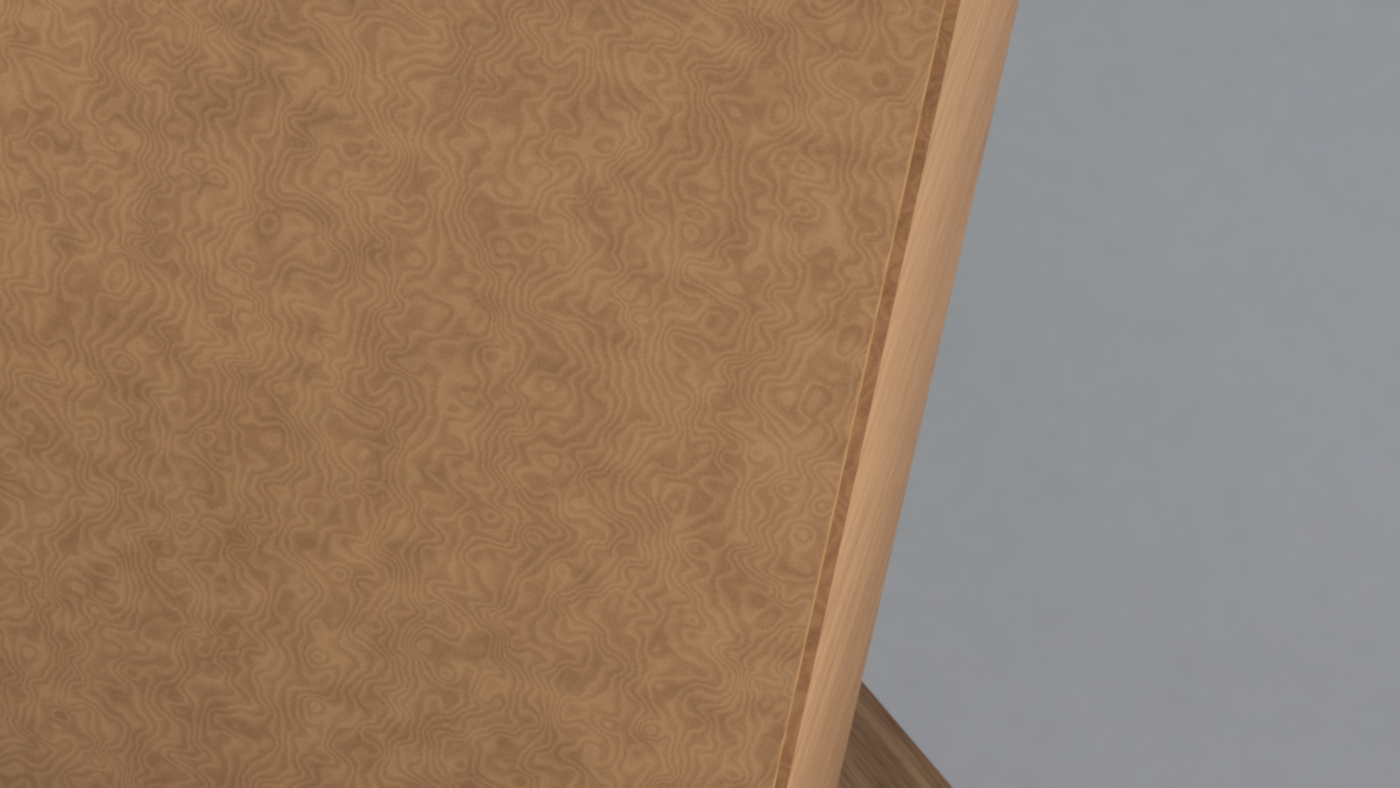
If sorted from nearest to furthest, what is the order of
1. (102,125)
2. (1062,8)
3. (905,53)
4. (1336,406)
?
1. (905,53)
2. (102,125)
3. (1336,406)
4. (1062,8)

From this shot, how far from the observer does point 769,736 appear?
1224 mm

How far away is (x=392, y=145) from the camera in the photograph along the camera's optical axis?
1.128 meters

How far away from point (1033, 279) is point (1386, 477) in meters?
0.316

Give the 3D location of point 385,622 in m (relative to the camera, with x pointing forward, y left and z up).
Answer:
(1.232, 0.088, -0.064)

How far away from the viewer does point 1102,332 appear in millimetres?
3311

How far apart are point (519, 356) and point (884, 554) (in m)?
0.351

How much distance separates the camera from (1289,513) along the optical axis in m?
3.181

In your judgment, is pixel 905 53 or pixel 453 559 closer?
pixel 905 53

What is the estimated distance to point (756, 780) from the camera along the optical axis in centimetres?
123.5

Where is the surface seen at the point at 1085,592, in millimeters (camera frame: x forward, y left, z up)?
(3083, -271, -140)

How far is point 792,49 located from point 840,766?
56.2 centimetres

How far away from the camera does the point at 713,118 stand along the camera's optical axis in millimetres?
1099

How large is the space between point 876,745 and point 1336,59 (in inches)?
78.49

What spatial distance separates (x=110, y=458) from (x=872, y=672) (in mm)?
1802

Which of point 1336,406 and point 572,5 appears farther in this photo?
point 1336,406

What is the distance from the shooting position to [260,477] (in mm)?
1209

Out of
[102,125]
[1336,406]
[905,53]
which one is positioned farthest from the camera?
[1336,406]

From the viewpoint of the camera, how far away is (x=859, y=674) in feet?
5.074

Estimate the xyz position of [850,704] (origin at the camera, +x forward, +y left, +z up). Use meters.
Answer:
(1.538, -0.053, -0.109)

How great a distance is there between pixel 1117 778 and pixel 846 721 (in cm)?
142.8

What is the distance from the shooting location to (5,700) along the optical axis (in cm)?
128.7

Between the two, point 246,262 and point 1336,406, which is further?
point 1336,406
